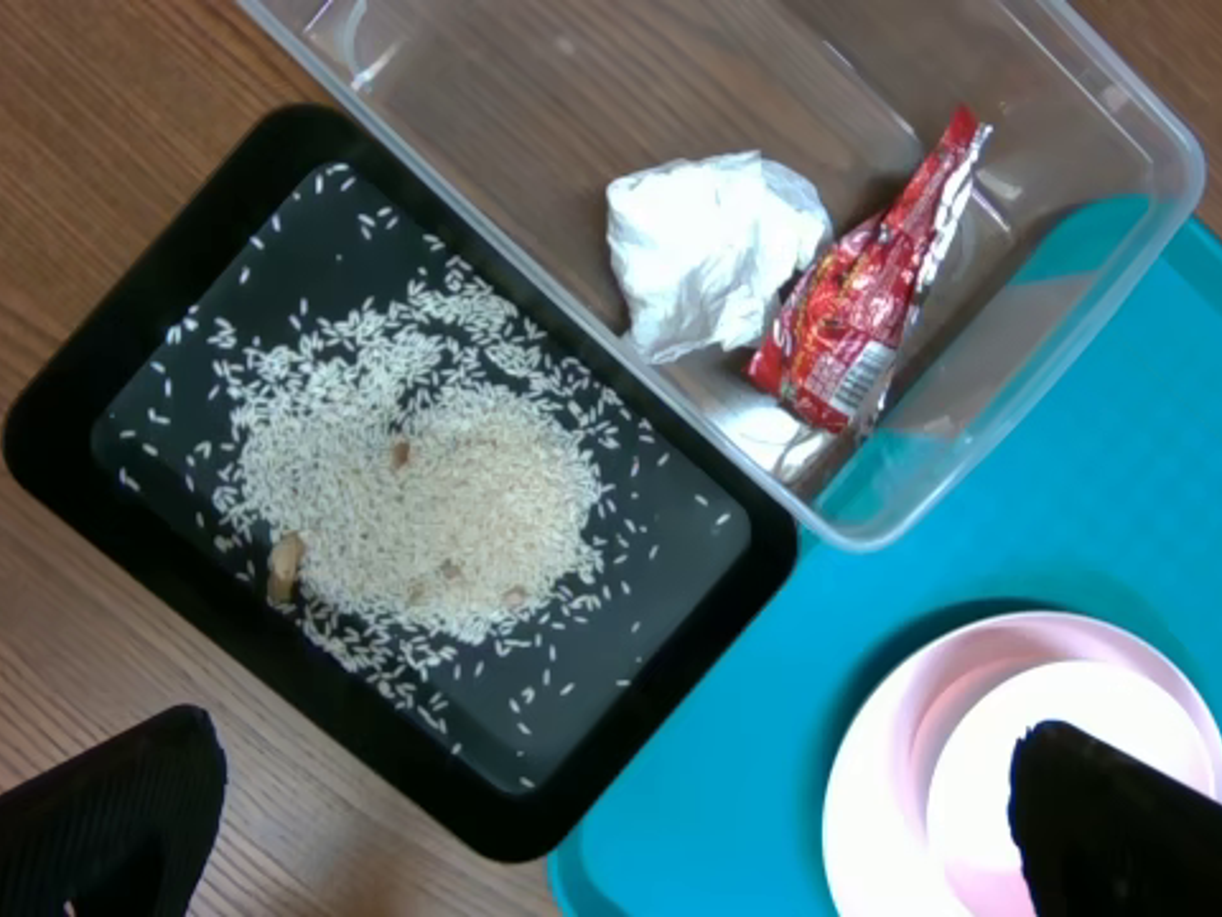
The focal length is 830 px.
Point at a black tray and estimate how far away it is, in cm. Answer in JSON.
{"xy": [665, 627], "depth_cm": 36.8}
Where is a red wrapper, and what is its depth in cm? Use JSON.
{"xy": [826, 357], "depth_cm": 32.8}
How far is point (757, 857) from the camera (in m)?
0.373
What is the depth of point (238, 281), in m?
0.348
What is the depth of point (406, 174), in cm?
34.5
